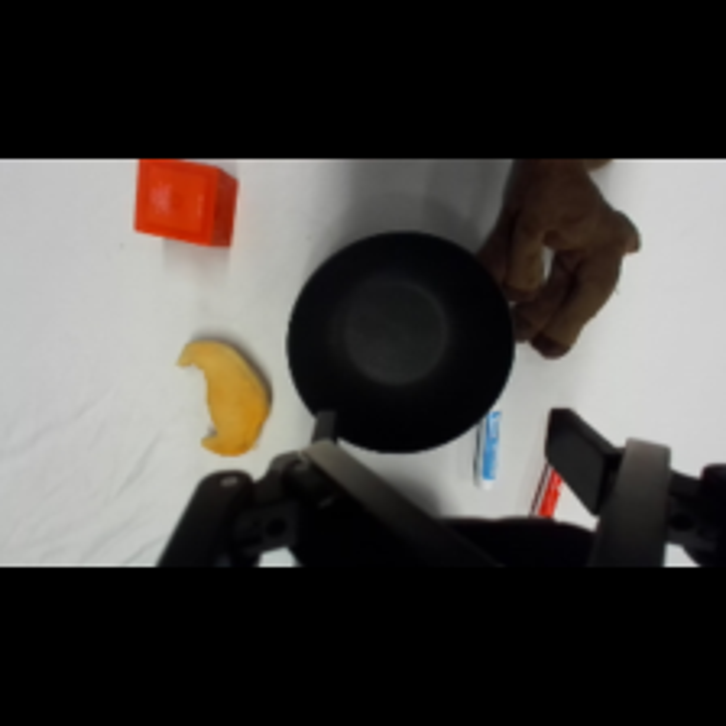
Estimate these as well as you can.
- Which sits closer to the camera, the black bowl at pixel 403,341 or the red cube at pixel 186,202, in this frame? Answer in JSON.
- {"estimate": "red cube"}
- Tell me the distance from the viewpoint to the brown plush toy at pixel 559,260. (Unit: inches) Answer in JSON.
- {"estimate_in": 13.1}
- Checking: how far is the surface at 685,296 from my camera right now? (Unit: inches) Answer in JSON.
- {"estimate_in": 14.1}
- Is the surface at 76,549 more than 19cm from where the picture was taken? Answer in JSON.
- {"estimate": true}
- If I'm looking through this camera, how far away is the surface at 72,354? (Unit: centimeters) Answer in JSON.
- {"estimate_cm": 35.7}
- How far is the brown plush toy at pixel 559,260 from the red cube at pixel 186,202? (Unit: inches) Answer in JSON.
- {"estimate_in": 11.8}
